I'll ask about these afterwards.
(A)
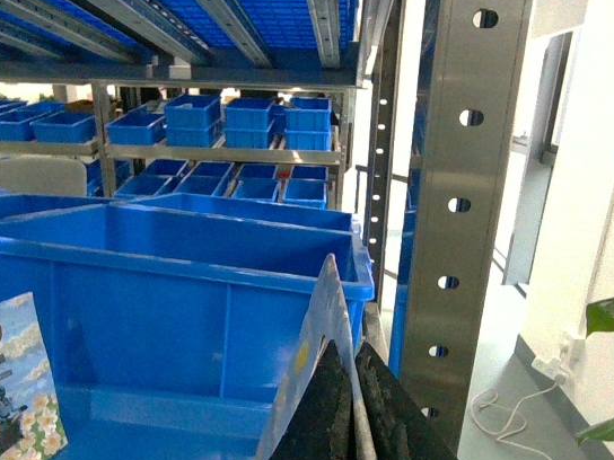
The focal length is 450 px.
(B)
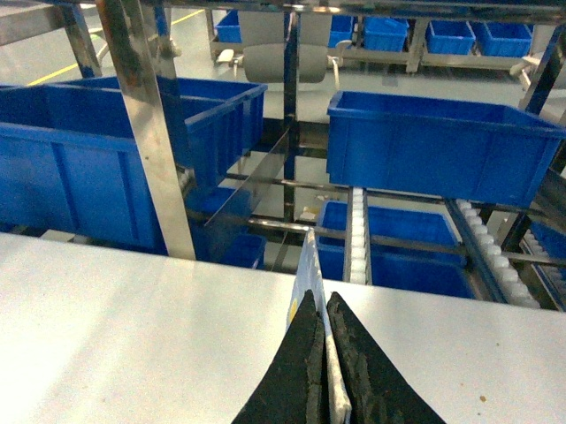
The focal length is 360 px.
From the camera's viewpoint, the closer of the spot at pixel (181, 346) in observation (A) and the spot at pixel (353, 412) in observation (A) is the spot at pixel (353, 412) in observation (A).
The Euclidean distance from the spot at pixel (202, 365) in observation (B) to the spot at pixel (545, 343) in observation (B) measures 339 millimeters.
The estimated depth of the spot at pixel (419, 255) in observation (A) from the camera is 275 millimeters.
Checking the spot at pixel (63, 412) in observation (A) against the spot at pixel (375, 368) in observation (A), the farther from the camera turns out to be the spot at pixel (63, 412) in observation (A).
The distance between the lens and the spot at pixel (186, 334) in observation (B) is 359 millimeters.
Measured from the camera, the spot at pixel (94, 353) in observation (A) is 486 millimeters away.
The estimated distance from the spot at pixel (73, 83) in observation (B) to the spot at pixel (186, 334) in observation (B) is 832 millimeters.
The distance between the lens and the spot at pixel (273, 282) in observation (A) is 448 millimeters.
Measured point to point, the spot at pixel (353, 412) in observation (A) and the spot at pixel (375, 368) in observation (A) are 10 millimeters apart.
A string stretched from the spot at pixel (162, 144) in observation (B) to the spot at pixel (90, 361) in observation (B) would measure 219 millimeters.
